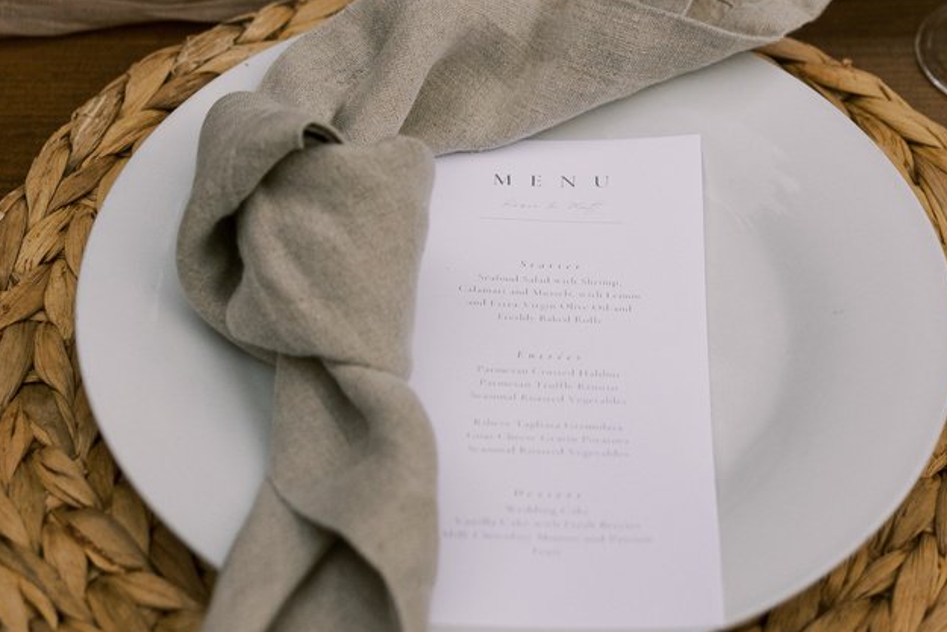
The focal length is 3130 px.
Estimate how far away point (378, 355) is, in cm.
92.1
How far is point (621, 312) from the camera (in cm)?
98.3
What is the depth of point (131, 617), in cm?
90.7
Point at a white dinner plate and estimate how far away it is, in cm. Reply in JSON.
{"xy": [770, 341], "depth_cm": 97.2}
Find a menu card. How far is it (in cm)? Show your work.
Location: (570, 387)
Opposite edges: (561, 138), (581, 626)
Apparent size = √((581 - 561)² + (626 - 138)²) = 488 px
Physical size ≈ 15.0 cm
Depth = focal length × physical size / apparent size = 3130 × 15.0 / 488 = 96.2 cm
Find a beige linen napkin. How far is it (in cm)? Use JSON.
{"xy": [349, 384], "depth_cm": 91.0}
